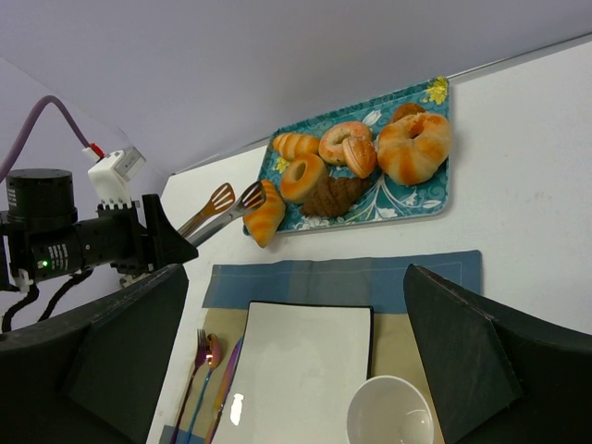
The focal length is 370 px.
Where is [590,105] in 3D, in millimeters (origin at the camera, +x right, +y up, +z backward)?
(369, 142, -446)

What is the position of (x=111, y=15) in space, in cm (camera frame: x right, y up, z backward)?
(-32.4, 36.7, -64.4)

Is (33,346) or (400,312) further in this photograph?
(400,312)

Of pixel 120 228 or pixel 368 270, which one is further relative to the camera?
pixel 368 270

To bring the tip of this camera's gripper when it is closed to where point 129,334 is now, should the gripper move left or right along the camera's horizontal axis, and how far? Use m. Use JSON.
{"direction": "left", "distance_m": 0.046}

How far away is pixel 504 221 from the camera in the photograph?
43.6cm

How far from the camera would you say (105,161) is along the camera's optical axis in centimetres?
43.5

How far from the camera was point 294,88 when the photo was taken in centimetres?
71.0

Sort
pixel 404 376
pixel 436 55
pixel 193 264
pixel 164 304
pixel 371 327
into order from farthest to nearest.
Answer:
pixel 193 264, pixel 436 55, pixel 371 327, pixel 404 376, pixel 164 304

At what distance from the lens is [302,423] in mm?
445

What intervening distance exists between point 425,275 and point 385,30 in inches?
22.08

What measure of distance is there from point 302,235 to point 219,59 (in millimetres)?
369

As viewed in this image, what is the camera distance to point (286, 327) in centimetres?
52.7

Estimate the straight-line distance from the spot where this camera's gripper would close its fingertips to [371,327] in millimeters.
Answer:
334

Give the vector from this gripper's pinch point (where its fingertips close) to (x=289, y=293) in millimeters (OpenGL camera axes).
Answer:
(-6, -92, -415)

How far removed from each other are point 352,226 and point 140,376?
480 millimetres

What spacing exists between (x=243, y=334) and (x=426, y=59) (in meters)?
0.538

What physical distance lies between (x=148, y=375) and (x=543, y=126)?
21.28 inches

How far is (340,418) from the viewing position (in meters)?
0.422

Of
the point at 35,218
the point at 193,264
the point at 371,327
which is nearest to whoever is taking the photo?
the point at 35,218

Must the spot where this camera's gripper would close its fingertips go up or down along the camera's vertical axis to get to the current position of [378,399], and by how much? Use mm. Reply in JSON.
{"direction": "down", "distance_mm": 151}

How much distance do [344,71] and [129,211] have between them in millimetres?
445

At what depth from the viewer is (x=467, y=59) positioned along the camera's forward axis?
0.588 meters

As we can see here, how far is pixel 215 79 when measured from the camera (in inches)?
28.65

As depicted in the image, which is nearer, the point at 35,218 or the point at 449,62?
the point at 35,218

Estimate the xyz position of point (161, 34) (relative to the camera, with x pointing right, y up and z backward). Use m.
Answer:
(-0.240, 0.340, -0.661)

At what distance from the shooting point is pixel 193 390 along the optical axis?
1.917 ft
